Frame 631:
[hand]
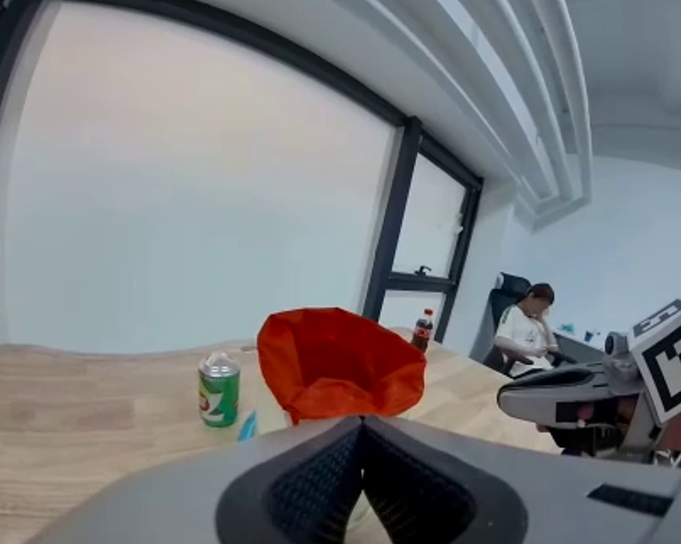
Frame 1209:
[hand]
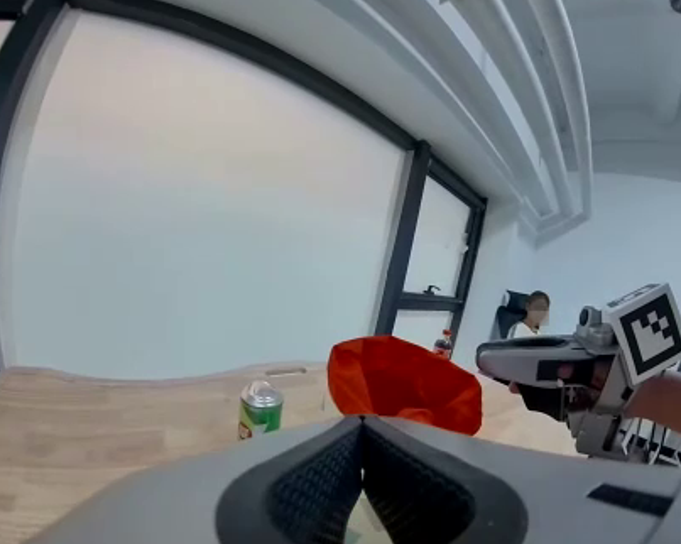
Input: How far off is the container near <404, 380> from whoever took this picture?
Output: 0.33 metres
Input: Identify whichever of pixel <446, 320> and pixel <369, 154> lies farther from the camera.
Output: pixel <446, 320>
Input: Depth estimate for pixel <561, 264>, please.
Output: 2.02 metres
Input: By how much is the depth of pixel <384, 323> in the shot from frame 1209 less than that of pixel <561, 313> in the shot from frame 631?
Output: 0.56 metres
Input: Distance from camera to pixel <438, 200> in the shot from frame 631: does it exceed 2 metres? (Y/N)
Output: N
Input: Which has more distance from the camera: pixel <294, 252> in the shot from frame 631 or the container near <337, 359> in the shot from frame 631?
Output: pixel <294, 252> in the shot from frame 631
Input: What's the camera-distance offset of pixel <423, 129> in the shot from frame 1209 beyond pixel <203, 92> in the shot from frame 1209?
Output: 0.45 metres
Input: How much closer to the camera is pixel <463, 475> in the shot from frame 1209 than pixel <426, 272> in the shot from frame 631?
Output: 1.66 metres
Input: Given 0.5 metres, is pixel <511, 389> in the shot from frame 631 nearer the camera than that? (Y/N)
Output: Y
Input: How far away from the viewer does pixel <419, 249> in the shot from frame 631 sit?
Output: 1.61 metres
